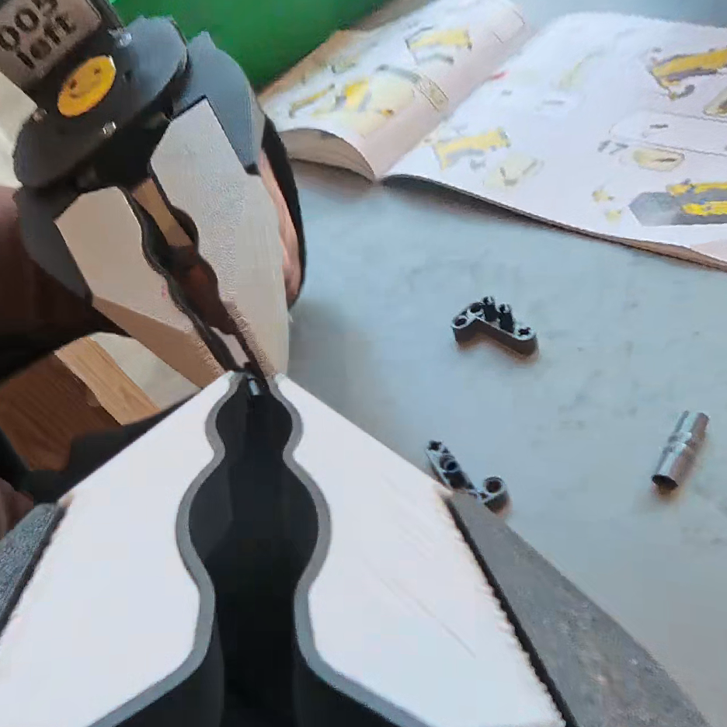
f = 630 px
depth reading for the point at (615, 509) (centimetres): 19.2
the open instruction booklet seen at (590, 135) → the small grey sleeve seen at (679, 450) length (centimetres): 16.9
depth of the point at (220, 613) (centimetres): 21.5
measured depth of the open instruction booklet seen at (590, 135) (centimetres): 30.9
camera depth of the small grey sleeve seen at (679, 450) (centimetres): 19.2
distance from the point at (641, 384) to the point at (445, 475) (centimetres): 6.8
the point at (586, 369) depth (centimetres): 23.0
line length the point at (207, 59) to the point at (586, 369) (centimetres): 16.2
